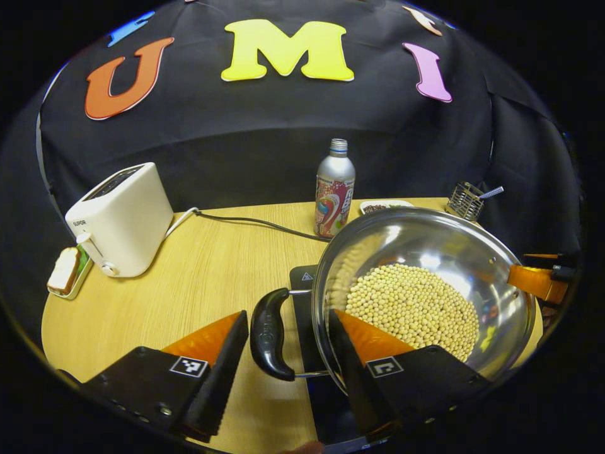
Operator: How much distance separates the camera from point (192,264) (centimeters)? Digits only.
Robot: 27.9
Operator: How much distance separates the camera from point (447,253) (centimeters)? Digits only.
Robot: 20.0
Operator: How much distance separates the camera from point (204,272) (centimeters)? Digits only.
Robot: 26.8
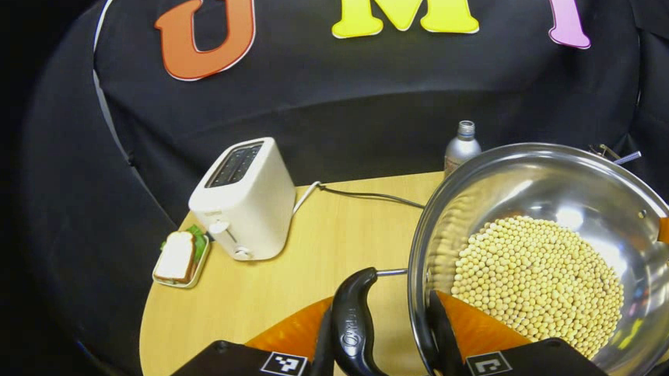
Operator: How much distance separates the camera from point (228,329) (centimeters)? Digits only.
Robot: 30.2
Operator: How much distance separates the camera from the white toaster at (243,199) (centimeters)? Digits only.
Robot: 33.5
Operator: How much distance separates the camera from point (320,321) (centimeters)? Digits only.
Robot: 10.3
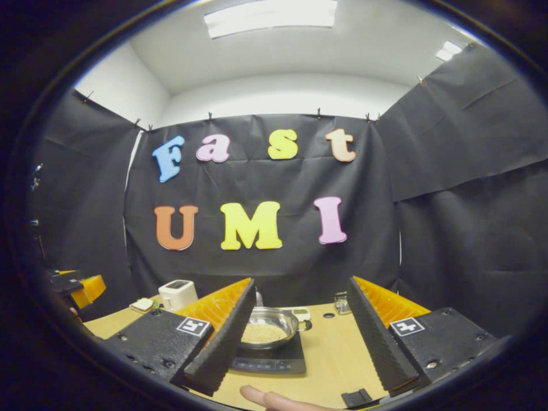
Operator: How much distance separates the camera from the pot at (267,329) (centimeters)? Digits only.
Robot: 55.3
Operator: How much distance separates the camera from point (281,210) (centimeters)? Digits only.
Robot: 110.8
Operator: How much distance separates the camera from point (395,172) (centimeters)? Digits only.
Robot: 98.4
